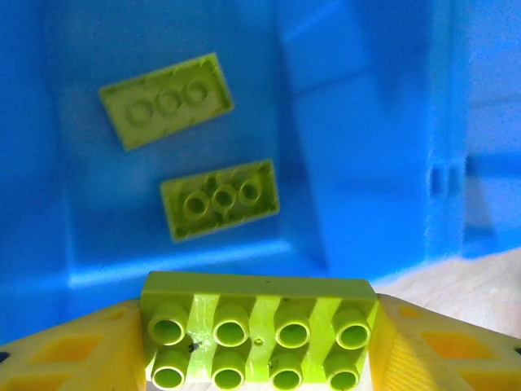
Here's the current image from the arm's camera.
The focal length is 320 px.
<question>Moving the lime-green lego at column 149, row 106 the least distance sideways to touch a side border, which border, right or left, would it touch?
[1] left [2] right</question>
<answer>1</answer>
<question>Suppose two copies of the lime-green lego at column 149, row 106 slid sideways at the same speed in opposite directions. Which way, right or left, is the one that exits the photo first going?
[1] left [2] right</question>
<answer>1</answer>
